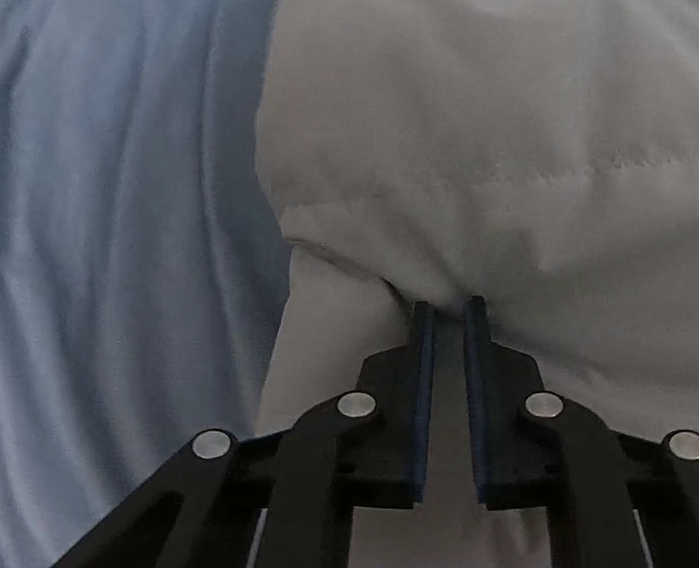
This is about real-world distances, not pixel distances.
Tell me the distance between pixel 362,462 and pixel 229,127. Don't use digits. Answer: seventeen centimetres
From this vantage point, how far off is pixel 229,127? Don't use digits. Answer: twenty centimetres
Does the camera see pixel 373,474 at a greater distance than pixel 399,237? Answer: no
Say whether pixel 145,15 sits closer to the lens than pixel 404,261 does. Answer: no
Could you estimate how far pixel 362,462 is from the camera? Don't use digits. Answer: eight centimetres
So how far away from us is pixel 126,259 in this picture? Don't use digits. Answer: twenty centimetres
